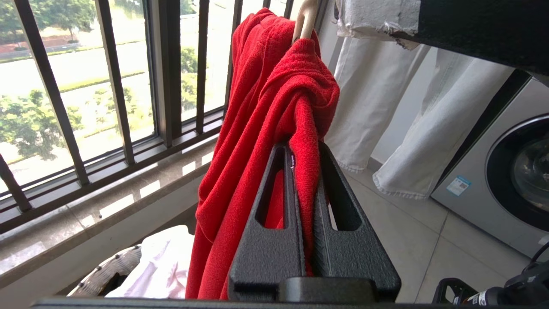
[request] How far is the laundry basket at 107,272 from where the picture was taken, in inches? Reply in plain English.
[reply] The laundry basket at 107,272 appears at a camera distance of 23.8in.
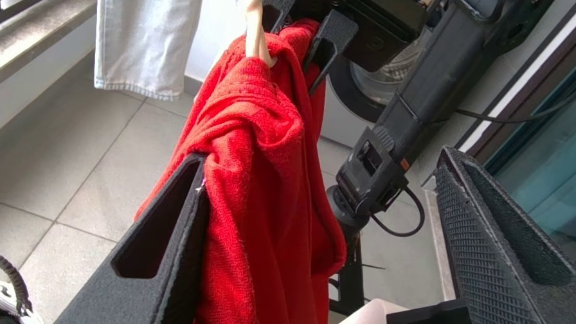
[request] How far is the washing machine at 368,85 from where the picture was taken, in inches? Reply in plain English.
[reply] The washing machine at 368,85 appears at a camera distance of 60.5in.
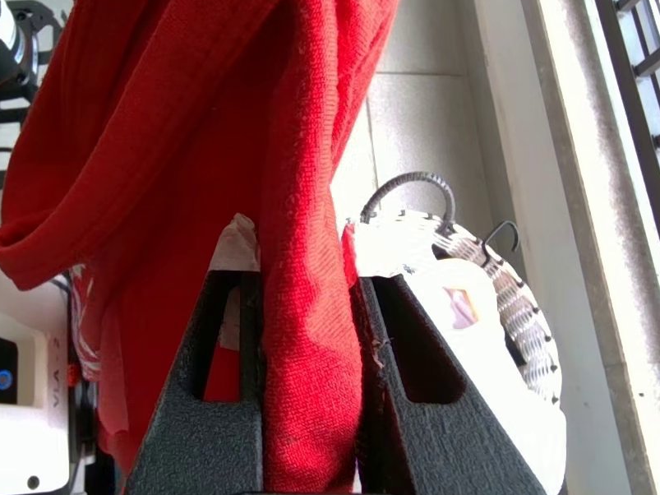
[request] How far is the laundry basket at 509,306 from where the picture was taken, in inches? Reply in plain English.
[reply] The laundry basket at 509,306 appears at a camera distance of 31.0in.
